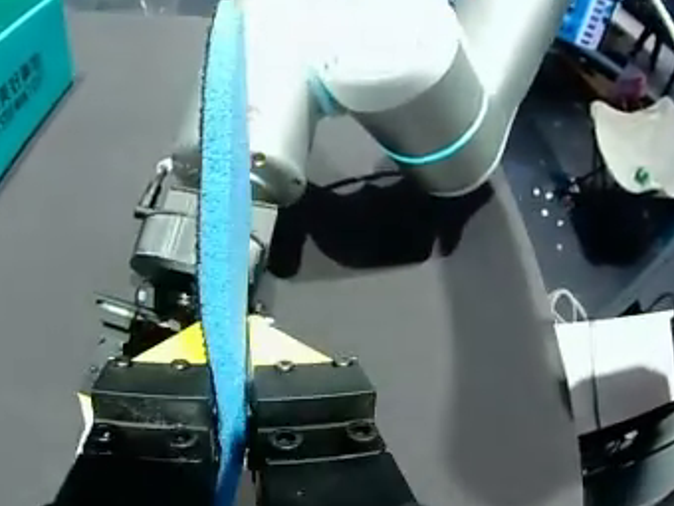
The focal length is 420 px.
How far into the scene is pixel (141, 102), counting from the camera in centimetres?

It's roughly 47.2 cm from the lens.

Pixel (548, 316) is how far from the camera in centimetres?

40.8 cm.

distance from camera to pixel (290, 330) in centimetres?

Maybe 34.5 cm.

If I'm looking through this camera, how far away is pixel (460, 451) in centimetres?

Approximately 31.1 cm.

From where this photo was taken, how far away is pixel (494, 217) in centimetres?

Around 48.1 cm.

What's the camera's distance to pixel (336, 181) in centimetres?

It's 46.1 cm away.

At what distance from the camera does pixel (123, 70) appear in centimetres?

Close to 50.9 cm.

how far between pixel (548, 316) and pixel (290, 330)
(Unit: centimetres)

They're about 27.2 cm apart.

